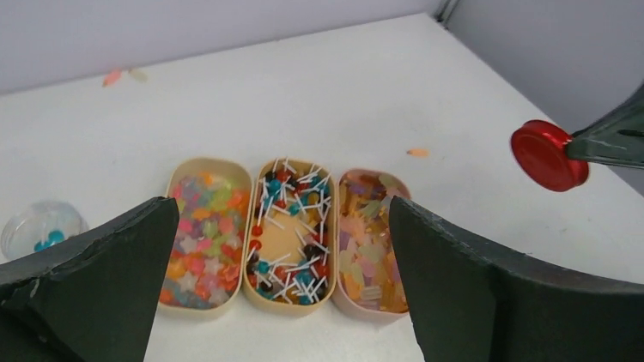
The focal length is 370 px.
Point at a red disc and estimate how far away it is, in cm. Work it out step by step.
Position in the image: (538, 141)
Edge pixels: (528, 122), (568, 189)
Size in pixels = sqrt((568 - 528)^2 + (189 - 122)^2) = 78 px
True size ≈ 6.3 cm
Depth = focal length * true size / size in pixels = 370 * 6.3 / 78 = 29.9 cm
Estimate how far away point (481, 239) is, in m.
0.098
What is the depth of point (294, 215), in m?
0.486
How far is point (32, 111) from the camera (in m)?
0.530
